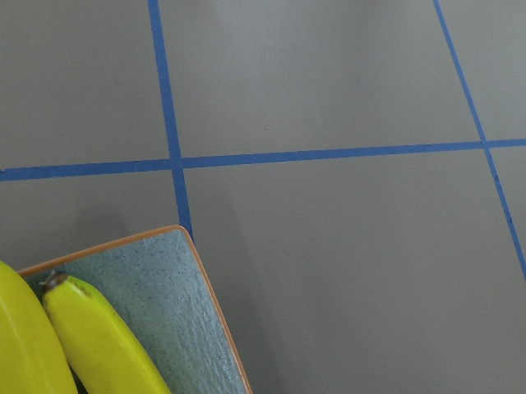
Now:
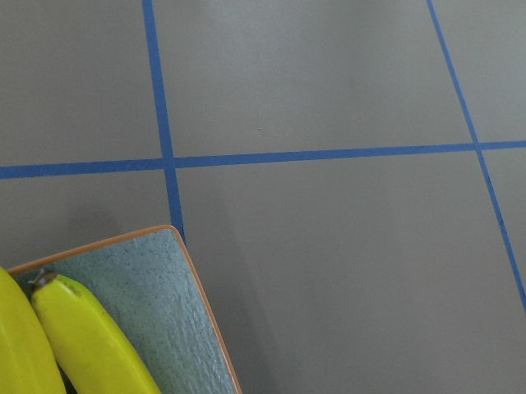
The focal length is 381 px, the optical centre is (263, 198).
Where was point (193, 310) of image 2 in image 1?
[203, 311]
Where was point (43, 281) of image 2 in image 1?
[54, 283]
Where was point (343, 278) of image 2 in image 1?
[351, 278]
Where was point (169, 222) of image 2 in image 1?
[178, 223]
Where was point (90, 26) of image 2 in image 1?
[97, 27]
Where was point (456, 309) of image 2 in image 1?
[465, 308]
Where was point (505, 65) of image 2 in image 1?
[512, 62]
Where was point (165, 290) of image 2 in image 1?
[175, 291]
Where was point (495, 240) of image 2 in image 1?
[503, 238]
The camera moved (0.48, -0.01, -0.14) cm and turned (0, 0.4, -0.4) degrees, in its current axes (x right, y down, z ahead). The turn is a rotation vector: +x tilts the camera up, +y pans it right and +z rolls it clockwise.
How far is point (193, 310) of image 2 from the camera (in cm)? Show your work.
Match in image 1: (203, 311)
Lens distortion: small
Without the rotation = (203, 311) rotated by (0, -0.4, 0.4) degrees = (199, 311)
Parallax in x = 199 − 193 = 6 px, too small to triangulate
Depth ≈ 27.0 cm
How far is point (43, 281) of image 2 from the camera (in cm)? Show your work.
Match in image 1: (54, 283)
Lens distortion: small
Without the rotation = (54, 283) rotated by (0, -0.4, 0.4) degrees = (50, 282)
Parallax in x = 50 − 43 = 7 px, too small to triangulate
Depth ≈ 23.0 cm
